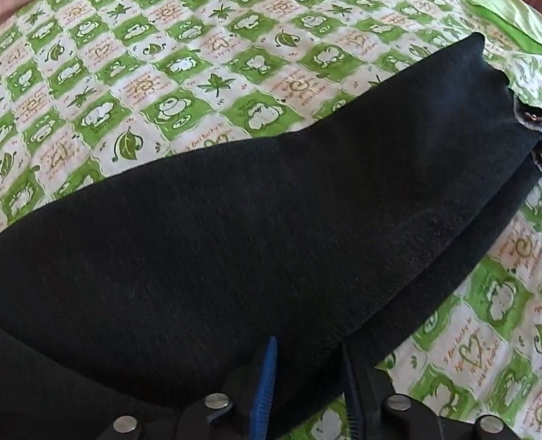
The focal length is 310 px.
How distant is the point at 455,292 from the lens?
148mm

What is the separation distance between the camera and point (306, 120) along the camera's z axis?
0.200m

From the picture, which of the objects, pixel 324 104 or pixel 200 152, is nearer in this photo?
pixel 200 152

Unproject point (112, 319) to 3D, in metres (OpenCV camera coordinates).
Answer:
(-0.072, 0.041, 0.120)

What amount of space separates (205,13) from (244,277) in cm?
28.6

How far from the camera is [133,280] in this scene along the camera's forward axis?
128 mm

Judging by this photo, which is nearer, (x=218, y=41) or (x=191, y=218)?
(x=191, y=218)

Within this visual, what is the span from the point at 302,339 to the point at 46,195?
18.7cm

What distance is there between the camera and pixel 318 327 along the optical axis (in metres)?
0.122

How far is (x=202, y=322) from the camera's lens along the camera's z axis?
0.406ft

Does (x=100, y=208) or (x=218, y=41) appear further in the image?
(x=218, y=41)

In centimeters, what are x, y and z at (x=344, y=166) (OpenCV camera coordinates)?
(3.9, -3.0, 16.1)

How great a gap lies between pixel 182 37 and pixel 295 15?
109mm

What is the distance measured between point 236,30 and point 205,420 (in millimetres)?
299

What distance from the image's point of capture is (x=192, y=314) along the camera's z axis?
0.125 metres

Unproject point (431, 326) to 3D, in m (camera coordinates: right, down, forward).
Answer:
(0.084, 0.055, 0.139)

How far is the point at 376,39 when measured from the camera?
0.780ft

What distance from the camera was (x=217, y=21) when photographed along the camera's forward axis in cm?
26.3

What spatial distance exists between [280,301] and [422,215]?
0.082 m

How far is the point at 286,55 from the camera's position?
23.3 cm

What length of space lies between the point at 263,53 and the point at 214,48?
4.4cm
